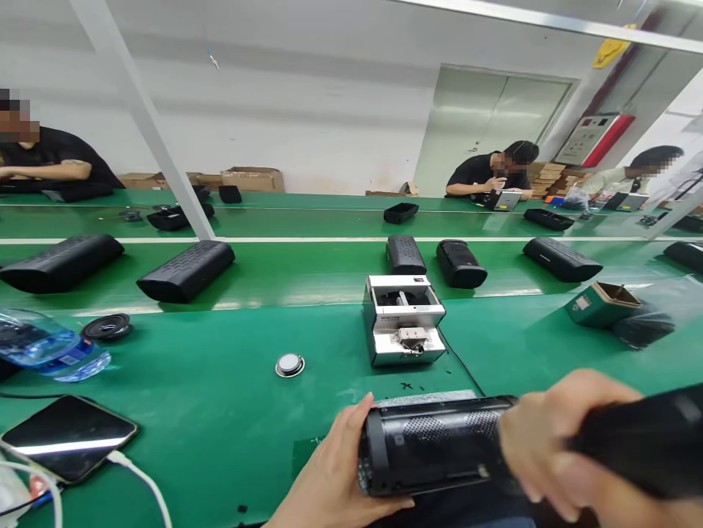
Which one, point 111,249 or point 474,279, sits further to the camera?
point 111,249

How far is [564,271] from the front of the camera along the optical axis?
0.75m

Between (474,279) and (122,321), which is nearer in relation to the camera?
(122,321)

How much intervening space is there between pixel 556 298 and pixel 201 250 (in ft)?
3.47

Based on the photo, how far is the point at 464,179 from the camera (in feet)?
5.98

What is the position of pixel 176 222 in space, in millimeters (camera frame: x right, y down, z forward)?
(-642, -204, 891)

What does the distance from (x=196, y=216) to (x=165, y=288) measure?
0.38m

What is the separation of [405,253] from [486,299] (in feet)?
1.05

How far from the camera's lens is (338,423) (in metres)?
0.32

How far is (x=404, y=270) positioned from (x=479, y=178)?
1.75m

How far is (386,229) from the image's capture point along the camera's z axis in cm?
121.5

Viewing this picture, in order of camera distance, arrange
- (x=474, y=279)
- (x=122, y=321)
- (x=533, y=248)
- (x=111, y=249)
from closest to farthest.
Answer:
(x=122, y=321), (x=474, y=279), (x=111, y=249), (x=533, y=248)

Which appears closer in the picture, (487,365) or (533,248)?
(487,365)

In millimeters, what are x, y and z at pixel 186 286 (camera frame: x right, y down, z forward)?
(-386, 70, 568)

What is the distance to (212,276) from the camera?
0.66 metres

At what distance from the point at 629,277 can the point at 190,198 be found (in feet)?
5.17

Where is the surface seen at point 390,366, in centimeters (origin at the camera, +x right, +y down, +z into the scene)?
(7.7, 26.2, 44.0)

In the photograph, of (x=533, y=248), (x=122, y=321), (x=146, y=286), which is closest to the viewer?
(x=122, y=321)

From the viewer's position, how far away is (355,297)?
641 mm

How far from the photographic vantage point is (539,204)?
166.6 cm

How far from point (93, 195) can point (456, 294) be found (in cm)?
200.7

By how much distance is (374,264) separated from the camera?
0.80m

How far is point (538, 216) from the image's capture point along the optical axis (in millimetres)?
1322
